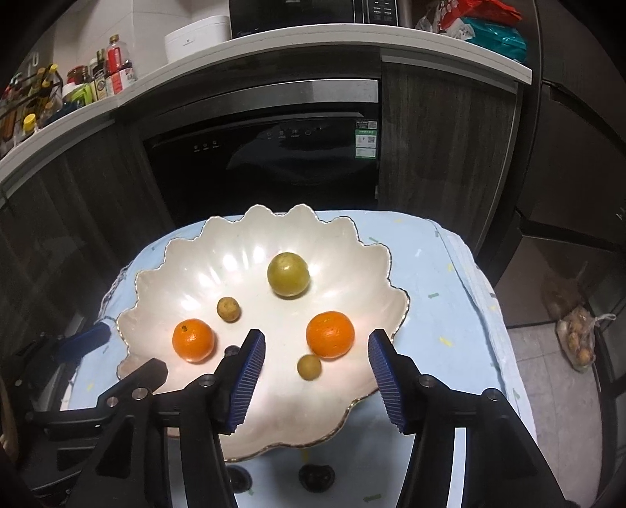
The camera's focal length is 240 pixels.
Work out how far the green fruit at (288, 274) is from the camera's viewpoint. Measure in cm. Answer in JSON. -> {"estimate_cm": 24.9}
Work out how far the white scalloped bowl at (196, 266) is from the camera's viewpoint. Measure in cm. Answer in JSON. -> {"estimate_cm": 27.9}
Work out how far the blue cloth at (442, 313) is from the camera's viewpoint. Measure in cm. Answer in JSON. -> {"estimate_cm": 24.1}
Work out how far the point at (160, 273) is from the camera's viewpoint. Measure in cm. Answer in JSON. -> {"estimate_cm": 24.6}
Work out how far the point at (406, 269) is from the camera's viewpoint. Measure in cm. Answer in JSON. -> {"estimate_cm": 29.2}
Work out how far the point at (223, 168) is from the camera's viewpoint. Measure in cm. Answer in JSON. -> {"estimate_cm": 50.8}
